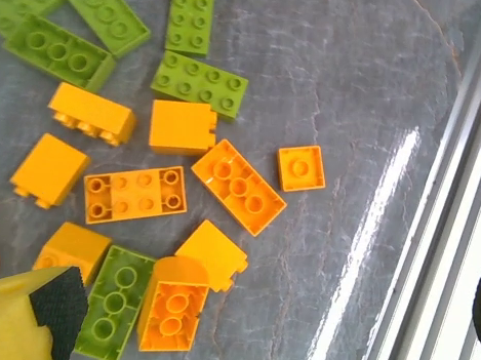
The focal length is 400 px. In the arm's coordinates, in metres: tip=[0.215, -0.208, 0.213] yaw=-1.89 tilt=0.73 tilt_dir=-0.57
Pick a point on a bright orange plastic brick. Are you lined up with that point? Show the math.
Bright orange plastic brick: at (229, 176)
Where the gripper would land if it went straight down: (225, 257)
Offset right in the image ≈ 0.002 m
Offset up in the image ≈ 0.054 m
Image right, in the arm's axes = (cos(yaw), sin(yaw)) = (cos(-1.89), sin(-1.89)) = (-0.314, -0.949)
Image up, in the arm's axes = (-sin(yaw), cos(yaw)) = (0.949, -0.314)
Move = offset right × image right + offset up × image up = 0.002 × (-0.314, -0.949) + 0.054 × (0.949, -0.314) = (0.051, -0.019) m
Goal = tip + move = (0.215, -0.208) + (0.051, -0.019) = (0.266, -0.227) m
Length of the move = √(0.051² + (-0.019)²) = 0.054 m
Lined up (within 0.02 m)? 0.054 ≥ 0.02, so no
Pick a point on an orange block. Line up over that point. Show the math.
Orange block: at (175, 294)
Where the gripper would land if it went straight down: (225, 257)
Offset right in the image ≈ -0.030 m
Offset up in the image ≈ -0.020 m
Image right, in the arm's axes = (cos(yaw), sin(yaw)) = (cos(-1.89), sin(-1.89)) = (-0.314, -0.949)
Image up, in the arm's axes = (-sin(yaw), cos(yaw)) = (0.949, -0.314)
Move = offset right × image right + offset up × image up = -0.030 × (-0.314, -0.949) + (-0.020) × (0.949, -0.314) = (-0.010, 0.035) m
Goal = tip + move = (0.215, -0.208) + (-0.010, 0.035) = (0.205, -0.173) m
Length of the move = √((-0.010)² + 0.035²) = 0.036 m
Lined up already (within 0.02 m)? 0.036 ≥ 0.02, so no
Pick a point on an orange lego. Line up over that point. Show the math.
Orange lego: at (52, 166)
Where the gripper would land if it went straight down: (225, 257)
Offset right in the image ≈ -0.114 m
Offset up in the image ≈ 0.059 m
Image right, in the arm's axes = (cos(yaw), sin(yaw)) = (cos(-1.89), sin(-1.89)) = (-0.314, -0.949)
Image up, in the arm's axes = (-sin(yaw), cos(yaw)) = (0.949, -0.314)
Move = offset right × image right + offset up × image up = -0.114 × (-0.314, -0.949) + 0.059 × (0.949, -0.314) = (0.092, 0.090) m
Goal = tip + move = (0.215, -0.208) + (0.092, 0.090) = (0.307, -0.118) m
Length of the move = √(0.092² + 0.090²) = 0.129 m
Lined up already (within 0.02 m)? 0.129 ≥ 0.02, so no
